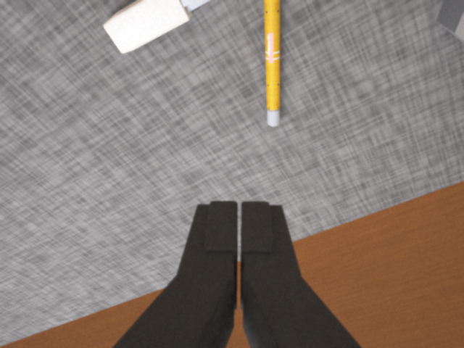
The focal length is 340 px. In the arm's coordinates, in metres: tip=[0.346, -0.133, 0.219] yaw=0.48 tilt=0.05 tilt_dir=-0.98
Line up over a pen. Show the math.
Pen: pixel (272, 59)
Going straight down, the gripper lands at: (239, 51)
Offset right in the picture ≈ 0.018 m
Offset up in the picture ≈ -0.002 m
Picture right, in the arm's axes = (cos(yaw), sin(yaw)) = (cos(0.48), sin(0.48)) = (0.887, 0.462)
Picture up, in the arm's axes = (-sin(yaw), cos(yaw)) = (-0.462, 0.887)
Move = offset right · picture right + offset up · picture up = 0.018 · (0.887, 0.462) + (-0.002) · (-0.462, 0.887) = (0.017, 0.007) m
New position = tip + move = (0.346, -0.133) + (0.017, 0.007) = (0.363, -0.126) m
Length of the move = √(0.017² + 0.007²) = 0.018 m
Lined up already (within 0.02 m)? 0.018 < 0.02, so yes
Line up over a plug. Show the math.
Plug: pixel (148, 21)
Going straight down, the gripper lands at: (239, 51)
Offset right in the picture ≈ -0.045 m
Offset up in the picture ≈ 0.020 m
Picture right, in the arm's axes = (cos(yaw), sin(yaw)) = (cos(0.48), sin(0.48)) = (0.887, 0.462)
Picture up, in the arm's axes = (-sin(yaw), cos(yaw)) = (-0.462, 0.887)
Move = offset right · picture right + offset up · picture up = -0.045 · (0.887, 0.462) + 0.020 · (-0.462, 0.887) = (-0.049, -0.003) m
New position = tip + move = (0.346, -0.133) + (-0.049, -0.003) = (0.297, -0.136) m
Length of the move = √((-0.049)² + (-0.003)²) = 0.049 m
Lined up already (within 0.02 m)? 0.049 ≥ 0.02, so no
